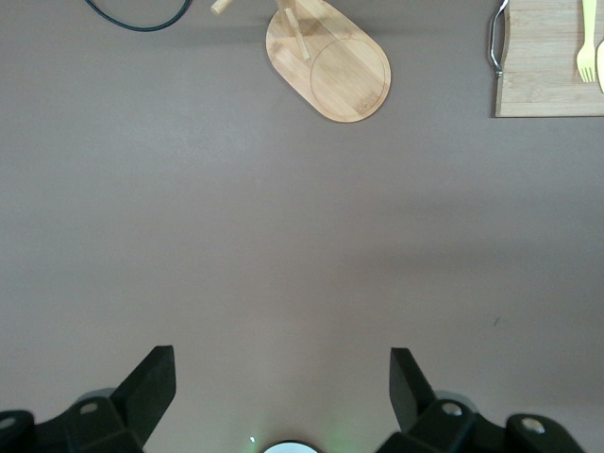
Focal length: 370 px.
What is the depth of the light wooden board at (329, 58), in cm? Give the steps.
Real size ≈ 13.5 cm
Endpoints: (299, 93), (357, 27)
Apparent size = √((357 - 299)² + (93 - 27)²) = 88 px
Depth = focal length × real size / apparent size = 370 × 13.5 / 88 = 56.8 cm
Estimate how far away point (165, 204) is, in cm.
64.1
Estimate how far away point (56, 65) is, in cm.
60.3
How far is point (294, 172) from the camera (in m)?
0.62
